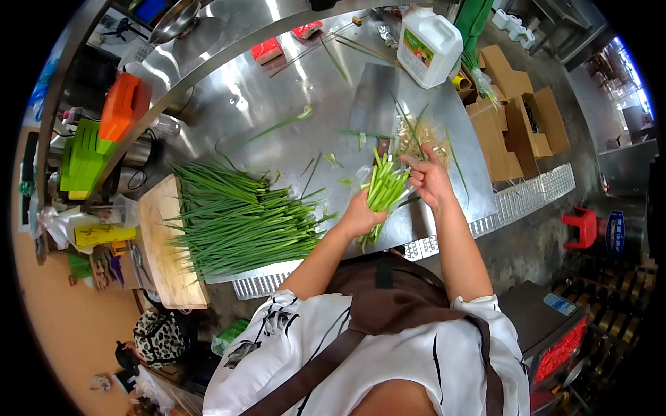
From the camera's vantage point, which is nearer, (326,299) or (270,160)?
(326,299)

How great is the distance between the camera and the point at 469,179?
18.77 inches

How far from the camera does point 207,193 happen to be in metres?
0.577

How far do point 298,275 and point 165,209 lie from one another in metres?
0.592

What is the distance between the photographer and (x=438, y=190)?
13.98 inches

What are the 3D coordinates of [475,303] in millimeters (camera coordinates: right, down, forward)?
(226, 154, 271)

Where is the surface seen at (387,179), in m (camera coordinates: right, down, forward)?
(0.095, -0.057, 0.398)

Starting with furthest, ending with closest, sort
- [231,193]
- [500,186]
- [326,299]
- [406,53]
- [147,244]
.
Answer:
[500,186] → [147,244] → [231,193] → [406,53] → [326,299]

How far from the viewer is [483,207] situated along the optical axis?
0.472 metres

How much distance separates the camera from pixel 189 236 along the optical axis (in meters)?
0.581

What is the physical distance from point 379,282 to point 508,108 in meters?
1.346

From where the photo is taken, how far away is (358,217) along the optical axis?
419mm

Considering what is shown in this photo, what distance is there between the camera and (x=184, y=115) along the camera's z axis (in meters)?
0.645

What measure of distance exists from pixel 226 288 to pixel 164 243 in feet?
3.462

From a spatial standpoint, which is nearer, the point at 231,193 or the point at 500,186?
the point at 231,193

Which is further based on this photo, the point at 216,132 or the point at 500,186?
the point at 500,186

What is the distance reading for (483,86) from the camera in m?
0.927

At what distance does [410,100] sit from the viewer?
1.616ft

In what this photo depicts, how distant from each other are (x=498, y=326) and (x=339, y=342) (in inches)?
8.72

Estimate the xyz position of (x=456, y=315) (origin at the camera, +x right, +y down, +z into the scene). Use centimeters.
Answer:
(14.8, 13.2, 21.3)

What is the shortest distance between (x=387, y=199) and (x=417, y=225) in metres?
0.148

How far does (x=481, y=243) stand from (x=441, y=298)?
1134 millimetres

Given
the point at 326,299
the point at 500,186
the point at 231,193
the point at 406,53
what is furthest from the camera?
the point at 500,186
